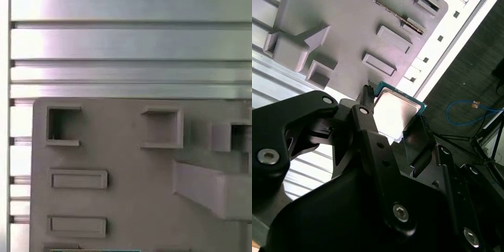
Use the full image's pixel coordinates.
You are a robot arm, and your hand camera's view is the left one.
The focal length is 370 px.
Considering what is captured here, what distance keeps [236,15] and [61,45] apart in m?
0.183

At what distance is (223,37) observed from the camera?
1.301ft

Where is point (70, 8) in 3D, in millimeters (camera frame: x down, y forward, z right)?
(-121, 377, -57)

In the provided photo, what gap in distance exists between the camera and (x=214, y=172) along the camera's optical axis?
261 mm

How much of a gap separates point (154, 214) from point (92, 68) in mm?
161

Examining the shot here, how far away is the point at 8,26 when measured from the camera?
36.9 cm

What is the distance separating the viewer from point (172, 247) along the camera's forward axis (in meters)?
0.377

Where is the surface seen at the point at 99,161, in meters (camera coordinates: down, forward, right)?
(0.035, 0.369, -0.027)

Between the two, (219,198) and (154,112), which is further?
(154,112)

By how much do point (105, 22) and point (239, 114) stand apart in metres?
0.164

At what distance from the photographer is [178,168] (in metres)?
0.369

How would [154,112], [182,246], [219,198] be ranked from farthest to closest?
[182,246], [154,112], [219,198]

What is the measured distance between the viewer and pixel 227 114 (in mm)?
389

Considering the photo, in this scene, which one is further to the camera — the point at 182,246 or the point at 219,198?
the point at 182,246

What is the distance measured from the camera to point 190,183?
0.327 m

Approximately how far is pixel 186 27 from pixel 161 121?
0.101 m

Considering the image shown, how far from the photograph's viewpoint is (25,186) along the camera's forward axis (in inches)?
14.43

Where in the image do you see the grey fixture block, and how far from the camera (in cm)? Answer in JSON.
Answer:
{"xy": [148, 176], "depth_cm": 37.5}
